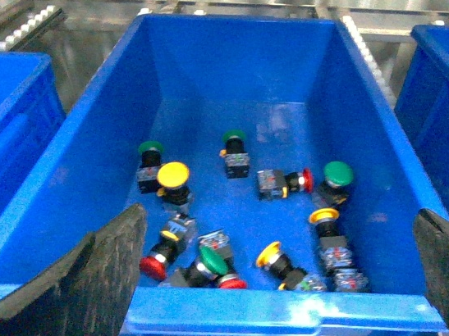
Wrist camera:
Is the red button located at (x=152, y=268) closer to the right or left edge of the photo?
left
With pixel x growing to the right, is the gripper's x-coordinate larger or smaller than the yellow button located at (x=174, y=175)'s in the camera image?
larger
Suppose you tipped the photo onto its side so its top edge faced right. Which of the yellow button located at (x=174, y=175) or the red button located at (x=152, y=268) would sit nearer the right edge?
the yellow button
